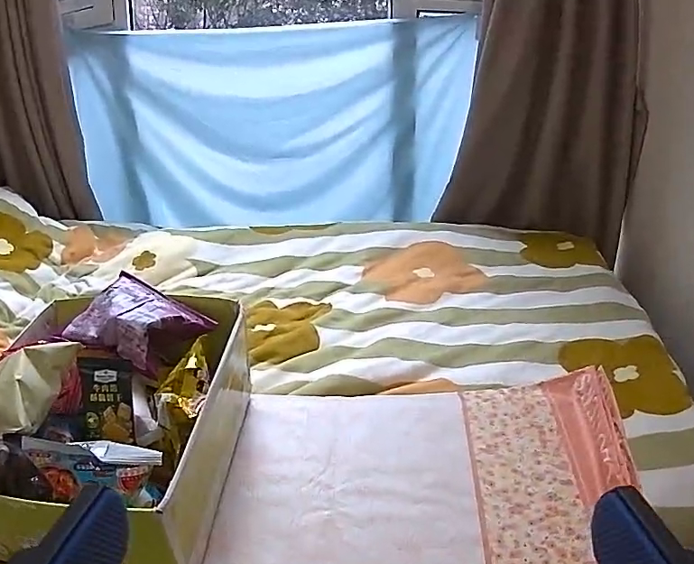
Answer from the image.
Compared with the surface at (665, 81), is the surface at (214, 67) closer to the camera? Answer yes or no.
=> No
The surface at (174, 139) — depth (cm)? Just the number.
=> 174
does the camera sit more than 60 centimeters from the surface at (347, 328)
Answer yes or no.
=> Yes
